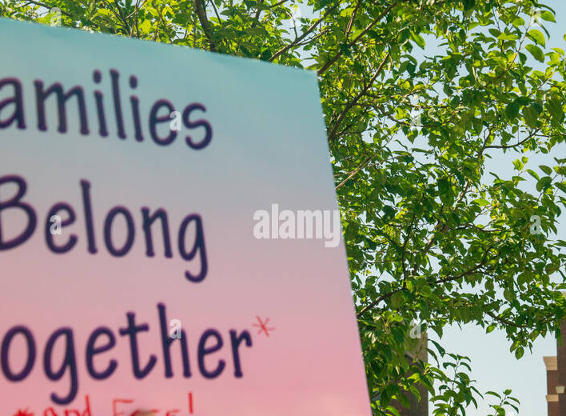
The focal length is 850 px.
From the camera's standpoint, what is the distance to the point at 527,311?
661cm

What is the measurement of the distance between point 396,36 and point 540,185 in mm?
1603

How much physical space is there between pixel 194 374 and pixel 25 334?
1.18ft

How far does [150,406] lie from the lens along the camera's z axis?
1.74 meters

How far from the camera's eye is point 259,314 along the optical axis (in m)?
1.95

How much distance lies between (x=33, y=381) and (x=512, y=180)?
5.40 m

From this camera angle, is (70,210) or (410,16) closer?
(70,210)

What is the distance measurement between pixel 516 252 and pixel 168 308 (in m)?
4.86

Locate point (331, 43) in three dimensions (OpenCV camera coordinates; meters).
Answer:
(0.36, -1.20, 6.30)

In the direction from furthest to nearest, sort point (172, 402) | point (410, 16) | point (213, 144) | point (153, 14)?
point (153, 14)
point (410, 16)
point (213, 144)
point (172, 402)

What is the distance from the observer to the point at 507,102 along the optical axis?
6021 mm

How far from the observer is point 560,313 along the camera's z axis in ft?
21.6

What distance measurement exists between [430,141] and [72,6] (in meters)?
2.86

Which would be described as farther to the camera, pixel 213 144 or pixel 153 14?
pixel 153 14

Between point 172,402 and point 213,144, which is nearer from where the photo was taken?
point 172,402

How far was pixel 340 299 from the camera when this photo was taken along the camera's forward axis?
2078 millimetres

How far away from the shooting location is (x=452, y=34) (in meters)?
6.43

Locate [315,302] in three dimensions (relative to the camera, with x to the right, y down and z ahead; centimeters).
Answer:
(8, 23, 204)

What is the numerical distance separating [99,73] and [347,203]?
14.4ft

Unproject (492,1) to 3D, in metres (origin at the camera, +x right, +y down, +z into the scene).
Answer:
(1.48, -1.45, 6.06)

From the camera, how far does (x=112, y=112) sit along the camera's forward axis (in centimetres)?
197

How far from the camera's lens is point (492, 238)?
6.45 m

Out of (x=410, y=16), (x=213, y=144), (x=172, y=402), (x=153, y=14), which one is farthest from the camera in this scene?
(x=153, y=14)
